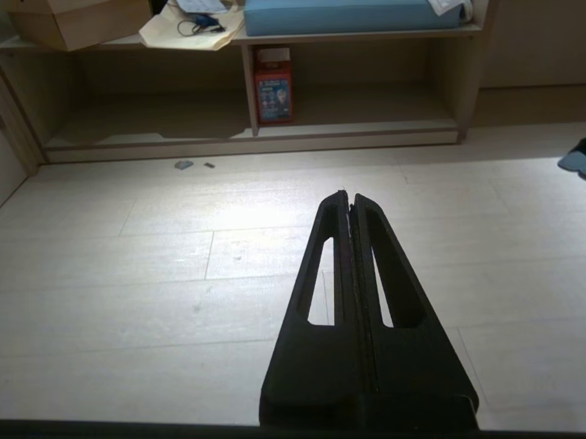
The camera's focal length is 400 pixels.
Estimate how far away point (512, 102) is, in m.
1.83
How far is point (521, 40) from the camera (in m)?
1.83
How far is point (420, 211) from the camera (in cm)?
124.7
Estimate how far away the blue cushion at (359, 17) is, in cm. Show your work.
Physical size ≈ 69.3 cm
Edge pixels: (245, 17), (459, 17)
Size in the image = 459 - 245 = 214 px
Depth = focal length · physical size / size in the image = 400 · 69.3 / 214 = 129.5 cm
